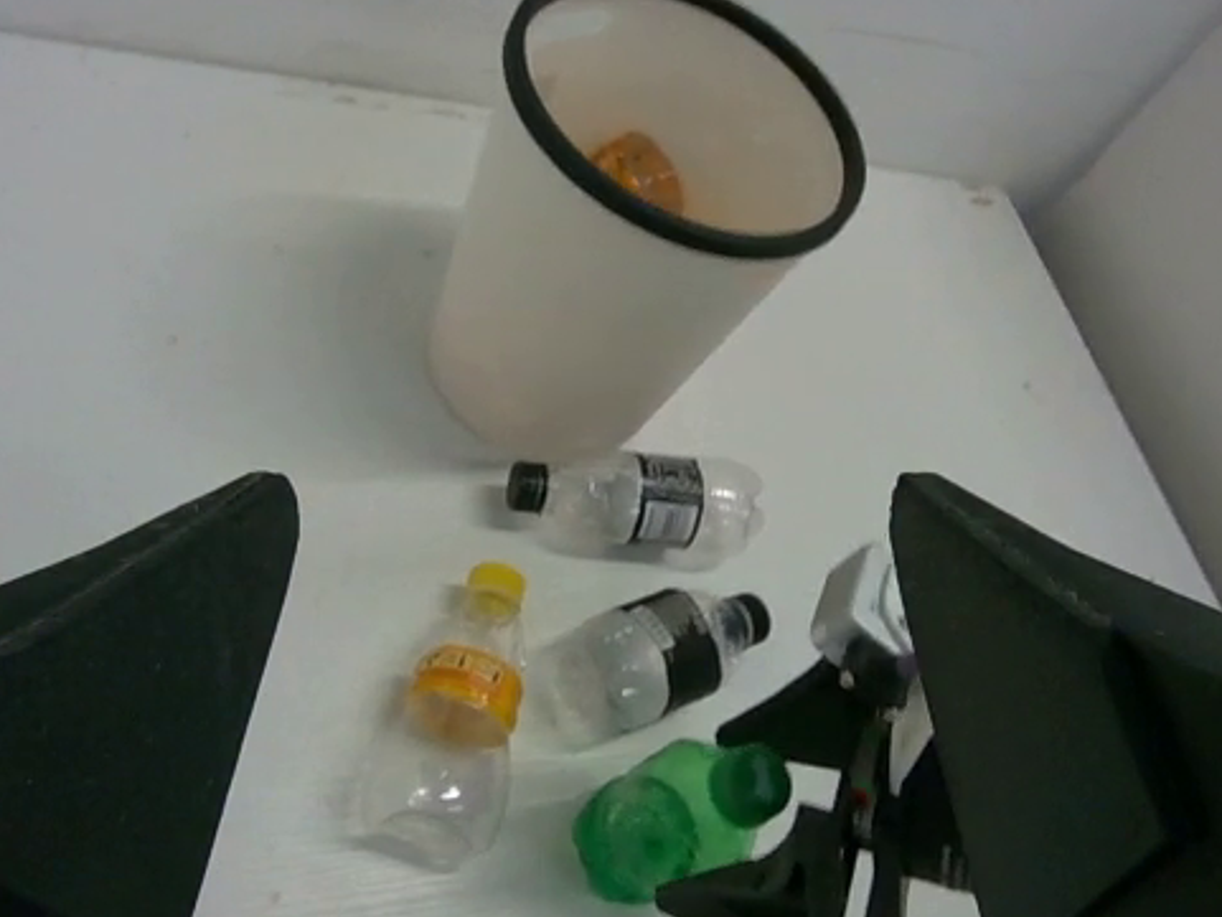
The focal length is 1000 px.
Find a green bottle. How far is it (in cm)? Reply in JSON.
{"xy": [682, 816], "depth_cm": 44.1}
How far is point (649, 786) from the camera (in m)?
0.451
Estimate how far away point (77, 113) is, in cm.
62.9
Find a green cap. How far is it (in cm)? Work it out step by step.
Location: (750, 783)
Edge pixels: (714, 802), (784, 767)
Size in the image = √((784 - 714)² + (802 - 767)²) = 78 px
True size ≈ 3.3 cm
Depth = focal length × true size / size in the image = 1000 × 3.3 / 78 = 42.3 cm
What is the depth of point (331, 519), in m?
0.552
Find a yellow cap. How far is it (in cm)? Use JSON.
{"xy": [501, 580], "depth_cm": 53.8}
